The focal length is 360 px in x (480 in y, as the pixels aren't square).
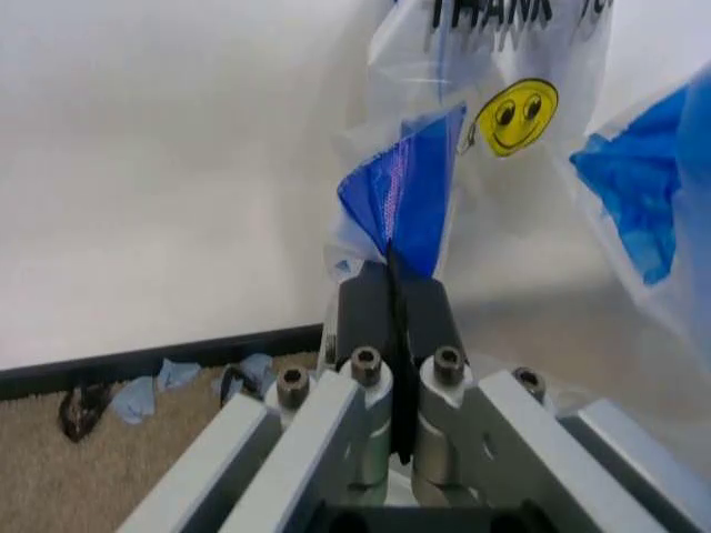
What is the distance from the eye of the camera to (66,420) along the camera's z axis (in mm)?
481

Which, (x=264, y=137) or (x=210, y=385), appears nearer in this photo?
(x=264, y=137)

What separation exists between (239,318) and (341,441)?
0.478 m

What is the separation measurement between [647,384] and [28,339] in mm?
977

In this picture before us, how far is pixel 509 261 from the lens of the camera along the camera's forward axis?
0.616 m

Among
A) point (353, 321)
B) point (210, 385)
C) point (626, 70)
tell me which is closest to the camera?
point (353, 321)

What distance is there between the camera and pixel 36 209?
34.7 cm

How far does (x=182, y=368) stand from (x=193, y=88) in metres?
0.329

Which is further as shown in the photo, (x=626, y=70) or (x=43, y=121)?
(x=626, y=70)

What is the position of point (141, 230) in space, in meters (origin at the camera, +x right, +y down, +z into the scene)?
(-0.234, -0.030, 0.393)

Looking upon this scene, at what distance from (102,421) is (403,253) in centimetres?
54.0

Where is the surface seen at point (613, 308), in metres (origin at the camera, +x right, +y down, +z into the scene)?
(0.518, 0.061, 0.719)

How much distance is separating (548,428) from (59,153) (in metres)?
0.410

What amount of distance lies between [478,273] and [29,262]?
604 mm

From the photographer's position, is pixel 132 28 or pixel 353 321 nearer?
pixel 353 321

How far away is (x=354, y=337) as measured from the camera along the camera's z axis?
0.100m

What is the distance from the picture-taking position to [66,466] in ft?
1.523

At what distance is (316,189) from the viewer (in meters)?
0.421

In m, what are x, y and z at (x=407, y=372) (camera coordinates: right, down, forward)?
(0.014, 0.021, 0.095)

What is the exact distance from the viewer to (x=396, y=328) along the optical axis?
107mm

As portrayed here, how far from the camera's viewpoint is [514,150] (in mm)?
386

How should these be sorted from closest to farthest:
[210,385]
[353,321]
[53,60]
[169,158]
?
[353,321], [53,60], [169,158], [210,385]

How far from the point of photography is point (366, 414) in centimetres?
8.3
